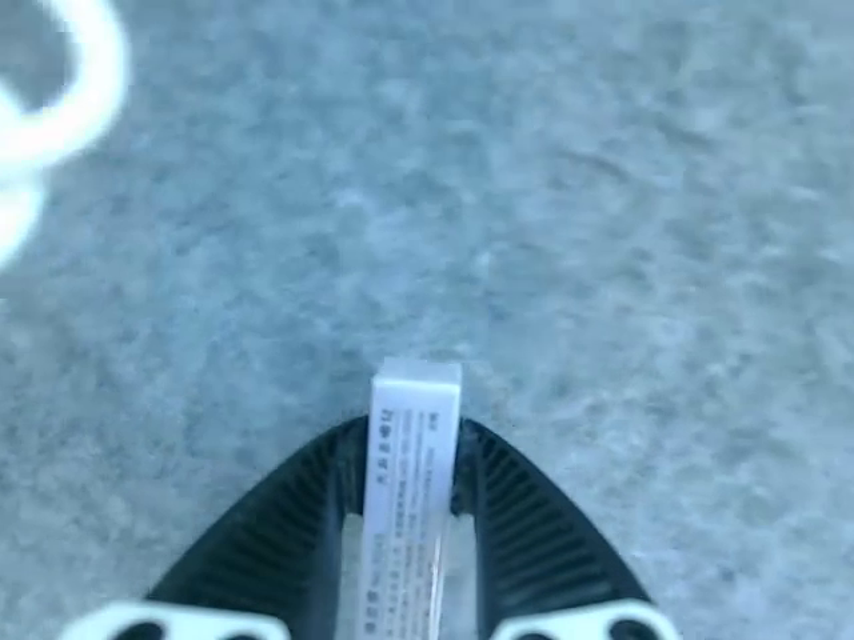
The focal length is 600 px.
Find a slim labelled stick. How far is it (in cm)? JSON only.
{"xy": [416, 402], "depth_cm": 11.3}
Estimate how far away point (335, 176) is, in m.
0.137
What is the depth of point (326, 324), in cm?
14.1
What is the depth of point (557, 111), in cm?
13.3
